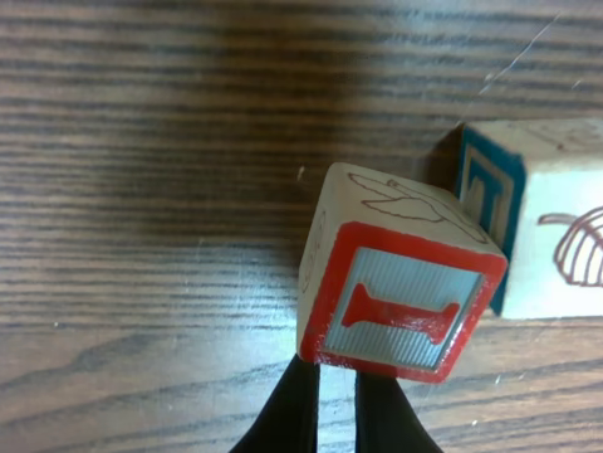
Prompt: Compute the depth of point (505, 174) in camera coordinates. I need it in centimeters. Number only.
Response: 6.5

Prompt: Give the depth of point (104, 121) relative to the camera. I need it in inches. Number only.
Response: 3.4

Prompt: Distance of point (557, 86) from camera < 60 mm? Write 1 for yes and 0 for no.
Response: 0

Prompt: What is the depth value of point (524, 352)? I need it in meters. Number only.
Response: 0.112

